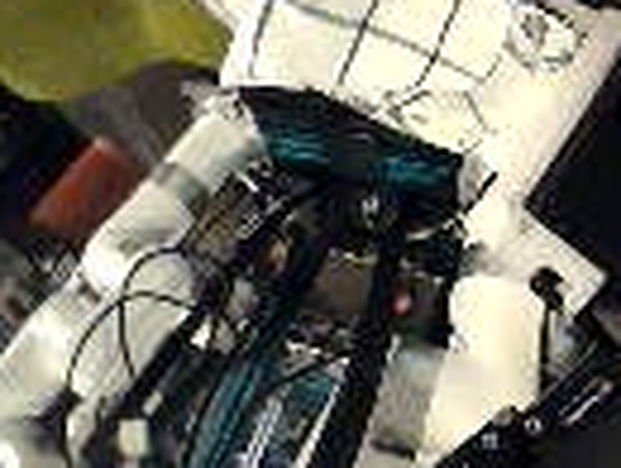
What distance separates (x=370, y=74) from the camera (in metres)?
0.190

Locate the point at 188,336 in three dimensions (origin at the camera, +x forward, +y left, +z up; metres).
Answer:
(0.412, 0.140, -0.116)

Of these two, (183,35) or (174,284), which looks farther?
(183,35)

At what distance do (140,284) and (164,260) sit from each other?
4.1cm

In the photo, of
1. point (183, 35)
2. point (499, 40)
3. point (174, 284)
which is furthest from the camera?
point (183, 35)

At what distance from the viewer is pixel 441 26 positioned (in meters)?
0.181

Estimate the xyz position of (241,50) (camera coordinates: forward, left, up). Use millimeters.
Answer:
(176, 39, 93)

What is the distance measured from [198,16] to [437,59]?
2.744 ft

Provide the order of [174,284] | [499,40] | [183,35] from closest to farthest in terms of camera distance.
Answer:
[499,40]
[174,284]
[183,35]

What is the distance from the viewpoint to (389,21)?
0.551 ft

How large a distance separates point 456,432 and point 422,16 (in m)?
0.306

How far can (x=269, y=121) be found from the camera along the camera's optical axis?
1.827ft

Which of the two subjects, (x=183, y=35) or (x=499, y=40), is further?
(x=183, y=35)

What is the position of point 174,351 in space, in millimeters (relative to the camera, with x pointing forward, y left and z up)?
(394, 151, -128)

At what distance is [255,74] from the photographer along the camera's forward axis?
0.174 meters

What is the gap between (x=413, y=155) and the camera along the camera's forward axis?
1.544 feet

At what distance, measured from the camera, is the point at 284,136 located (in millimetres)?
571

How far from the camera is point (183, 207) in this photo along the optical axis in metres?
0.522

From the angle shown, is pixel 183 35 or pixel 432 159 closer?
pixel 432 159

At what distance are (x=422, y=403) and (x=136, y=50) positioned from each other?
102.9 cm

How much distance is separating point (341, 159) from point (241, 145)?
16.3 cm

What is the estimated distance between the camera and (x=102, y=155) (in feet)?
8.548

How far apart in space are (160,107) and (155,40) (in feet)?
4.715
